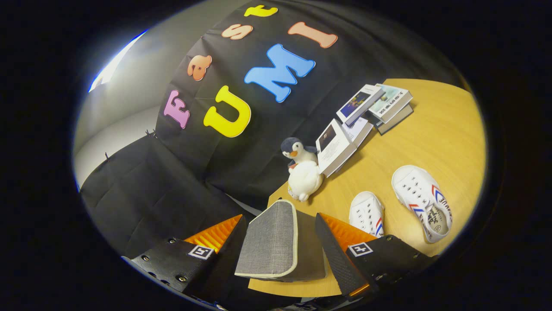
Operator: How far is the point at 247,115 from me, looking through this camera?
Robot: about 0.812 m
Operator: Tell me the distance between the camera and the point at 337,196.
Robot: about 0.434 m
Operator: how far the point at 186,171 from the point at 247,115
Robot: about 0.751 m
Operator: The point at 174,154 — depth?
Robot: about 1.019 m
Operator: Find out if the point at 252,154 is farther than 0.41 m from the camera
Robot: yes
